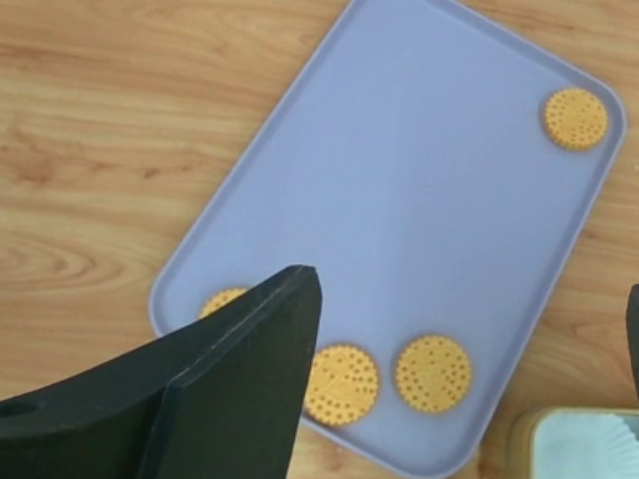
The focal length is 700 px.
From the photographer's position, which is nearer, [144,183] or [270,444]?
[270,444]

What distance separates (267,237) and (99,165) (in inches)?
4.67

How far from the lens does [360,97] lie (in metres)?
0.49

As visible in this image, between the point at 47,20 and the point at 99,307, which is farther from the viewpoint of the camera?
the point at 47,20

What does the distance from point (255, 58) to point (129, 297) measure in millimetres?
181

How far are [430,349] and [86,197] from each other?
23.9cm

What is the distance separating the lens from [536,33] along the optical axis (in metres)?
0.51

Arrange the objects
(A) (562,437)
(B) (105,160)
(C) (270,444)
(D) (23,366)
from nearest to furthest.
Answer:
1. (C) (270,444)
2. (A) (562,437)
3. (D) (23,366)
4. (B) (105,160)

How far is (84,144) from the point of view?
49.2cm

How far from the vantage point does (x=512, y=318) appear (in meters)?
0.45

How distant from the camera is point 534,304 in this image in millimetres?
449

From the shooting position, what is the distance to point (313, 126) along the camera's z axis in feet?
1.60

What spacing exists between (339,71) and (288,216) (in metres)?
0.11

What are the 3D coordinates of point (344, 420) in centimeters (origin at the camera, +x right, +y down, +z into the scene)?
(1.7, 10.8, 42.8)

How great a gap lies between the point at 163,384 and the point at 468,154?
0.41 meters

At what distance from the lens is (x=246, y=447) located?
0.11 meters

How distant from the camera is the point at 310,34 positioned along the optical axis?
51.0 cm

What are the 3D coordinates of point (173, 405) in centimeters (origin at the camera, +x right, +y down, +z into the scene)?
(-1.6, 1.9, 8.6)

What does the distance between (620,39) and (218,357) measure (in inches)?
19.75

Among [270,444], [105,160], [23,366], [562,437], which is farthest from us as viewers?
[105,160]

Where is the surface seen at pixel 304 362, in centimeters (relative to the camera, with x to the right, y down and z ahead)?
(-0.2, 2.5, 14.5)

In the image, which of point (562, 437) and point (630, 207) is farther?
point (630, 207)

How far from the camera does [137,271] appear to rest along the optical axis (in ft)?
1.54
